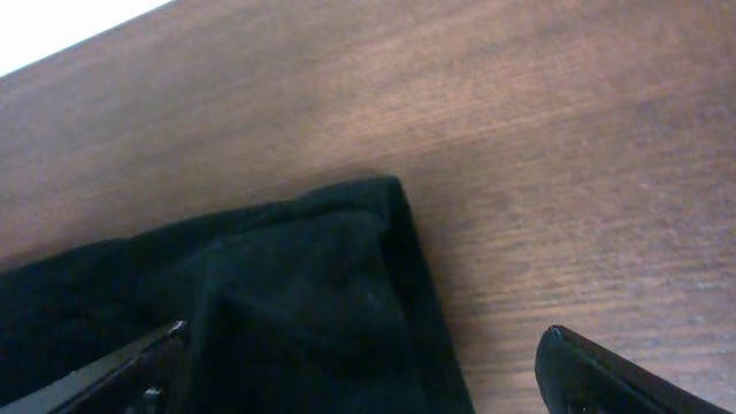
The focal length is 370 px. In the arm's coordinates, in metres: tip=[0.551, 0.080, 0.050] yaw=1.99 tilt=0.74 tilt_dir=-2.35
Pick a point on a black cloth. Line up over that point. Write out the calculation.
Black cloth: at (294, 281)
Going straight down, the gripper lands at: (410, 327)
Gap right in the image ≈ -0.050 m
Gap up in the image ≈ 0.018 m
Image right, in the arm's axes = (cos(yaw), sin(yaw)) = (cos(1.99), sin(1.99)) = (-0.407, 0.913)
Image up, in the arm's axes = (-sin(yaw), cos(yaw)) = (-0.913, -0.407)
Move = gap right · image right + gap up · image up = -0.050 · (-0.407, 0.913) + 0.018 · (-0.913, -0.407) = (0.004, -0.053) m
Target = tip + move = (0.551, 0.080) + (0.004, -0.053) = (0.555, 0.027) m
Distance to move = √(0.004² + (-0.053)²) = 0.053 m
Already lined up (within 0.02 m)? 0.053 ≥ 0.02, so no
